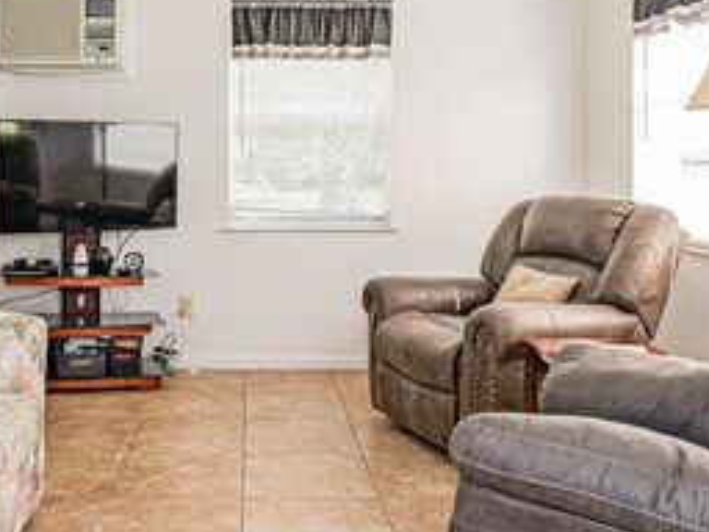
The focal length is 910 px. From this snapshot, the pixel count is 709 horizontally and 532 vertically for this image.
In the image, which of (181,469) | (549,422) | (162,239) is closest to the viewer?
(549,422)

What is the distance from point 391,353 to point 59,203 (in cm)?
193

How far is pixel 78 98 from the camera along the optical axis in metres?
4.84

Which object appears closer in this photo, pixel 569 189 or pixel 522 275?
pixel 522 275

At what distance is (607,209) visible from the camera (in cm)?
403

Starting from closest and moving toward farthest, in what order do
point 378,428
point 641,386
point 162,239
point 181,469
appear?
point 641,386
point 181,469
point 378,428
point 162,239

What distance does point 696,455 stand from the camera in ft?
5.46

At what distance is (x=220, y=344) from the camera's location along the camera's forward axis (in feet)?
16.8

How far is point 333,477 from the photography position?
346 cm

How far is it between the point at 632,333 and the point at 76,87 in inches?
122

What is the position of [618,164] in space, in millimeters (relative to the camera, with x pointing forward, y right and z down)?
(4765, 1309, -526)

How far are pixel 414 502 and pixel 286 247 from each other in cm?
212

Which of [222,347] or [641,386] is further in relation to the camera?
[222,347]

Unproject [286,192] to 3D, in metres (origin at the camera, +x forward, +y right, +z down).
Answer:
(5.09, -0.39, -0.42)

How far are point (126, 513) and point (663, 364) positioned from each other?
1.75 meters

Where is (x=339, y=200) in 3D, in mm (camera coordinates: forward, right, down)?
(5121, -99, -375)

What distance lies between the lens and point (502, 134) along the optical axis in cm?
514

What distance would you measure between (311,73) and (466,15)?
91cm

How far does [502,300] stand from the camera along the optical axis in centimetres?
403

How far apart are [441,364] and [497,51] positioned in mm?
2187

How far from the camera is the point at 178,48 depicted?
487 cm

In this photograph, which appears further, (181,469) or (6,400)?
(181,469)

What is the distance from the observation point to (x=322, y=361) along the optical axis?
518 centimetres
